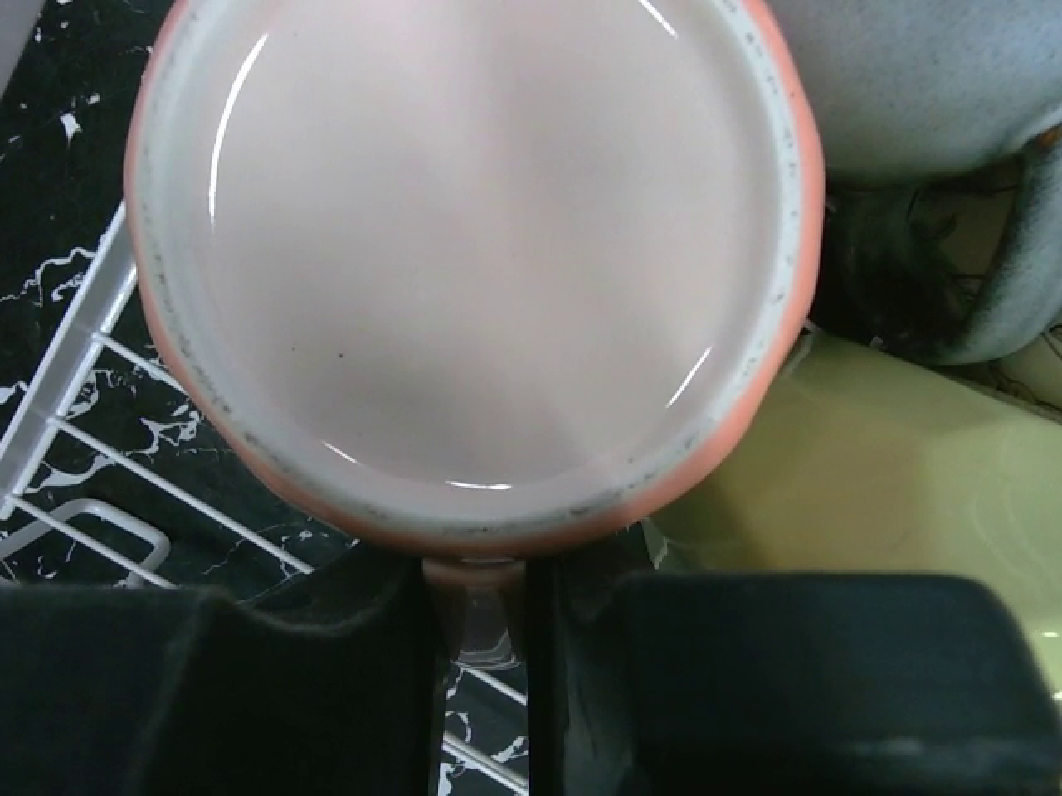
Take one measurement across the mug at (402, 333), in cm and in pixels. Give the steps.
Physical span ≈ 7.0 cm
Opposite edges: (151, 333), (797, 333)
Span in the image = 797 - 151 = 646 px
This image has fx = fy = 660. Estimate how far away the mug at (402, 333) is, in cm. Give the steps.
Depth = focal length × physical span / span in the image = 660 × 7.0 / 646 = 7.2 cm
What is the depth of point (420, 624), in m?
0.075
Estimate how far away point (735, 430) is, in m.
0.073
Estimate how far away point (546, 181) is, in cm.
6.9
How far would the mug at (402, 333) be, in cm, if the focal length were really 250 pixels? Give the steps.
Depth = focal length × physical span / span in the image = 250 × 7.0 / 646 = 2.7 cm
